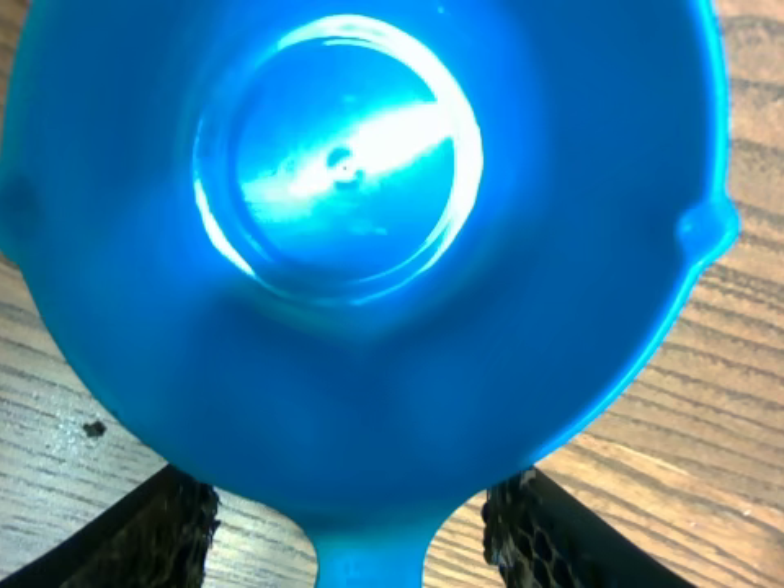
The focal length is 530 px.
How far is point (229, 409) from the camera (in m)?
0.083
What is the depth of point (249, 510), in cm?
13.2
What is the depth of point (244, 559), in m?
0.137
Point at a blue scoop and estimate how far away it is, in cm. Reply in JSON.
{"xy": [356, 213], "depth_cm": 10.6}
